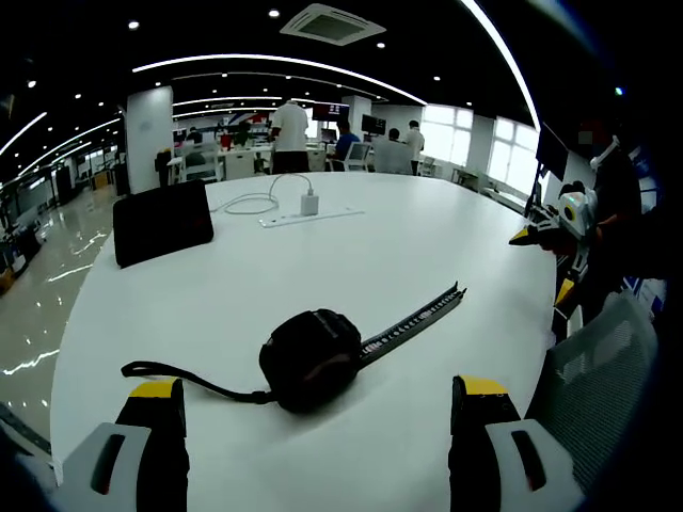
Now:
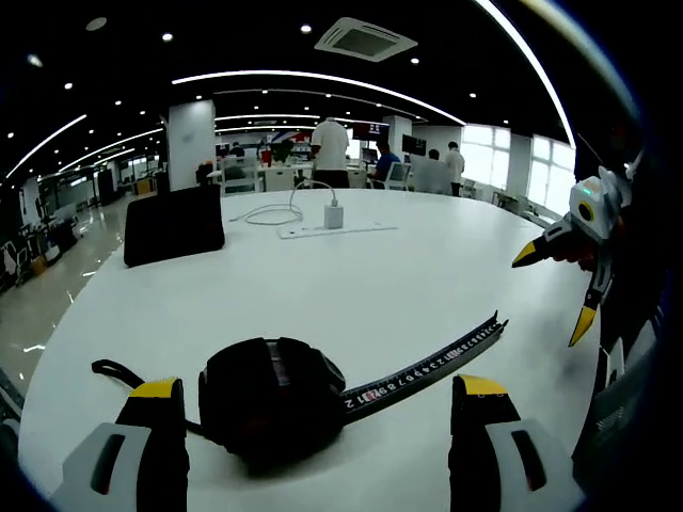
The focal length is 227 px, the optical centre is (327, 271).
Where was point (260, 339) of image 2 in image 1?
[309, 312]
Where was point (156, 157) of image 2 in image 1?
[112, 148]
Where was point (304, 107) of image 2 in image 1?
[263, 88]
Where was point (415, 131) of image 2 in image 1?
[375, 111]
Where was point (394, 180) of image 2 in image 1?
[353, 159]
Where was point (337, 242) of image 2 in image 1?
[314, 228]
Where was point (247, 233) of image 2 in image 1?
[229, 223]
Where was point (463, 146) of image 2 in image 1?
[424, 125]
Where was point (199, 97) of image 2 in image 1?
[157, 84]
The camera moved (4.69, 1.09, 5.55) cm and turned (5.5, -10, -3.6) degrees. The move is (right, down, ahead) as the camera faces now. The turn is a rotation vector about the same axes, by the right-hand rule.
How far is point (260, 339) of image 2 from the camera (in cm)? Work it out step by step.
Same point in image 1: (309, 312)
Lens distortion: small
With the camera's turn undone = (309, 312) rotated by (-5.5, 10, 3.6) degrees = (345, 335)
Parallax in x = 345 - 260 = 85 px
Pixels from centre = 345 - 327 = 18 px
Depth = (focal length * move right - pixels from centre * move ahead) / parallax = (227 * 4.69 - 18 * 5.55) / 85 = (1064.63 - 99.9) / 85 = 964.73 / 85 = 11.3 cm
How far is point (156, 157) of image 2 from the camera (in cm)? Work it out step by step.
Same point in image 1: (112, 148)
Lens distortion: too large to triangulate
Estimated depth ≈ 401.3 cm
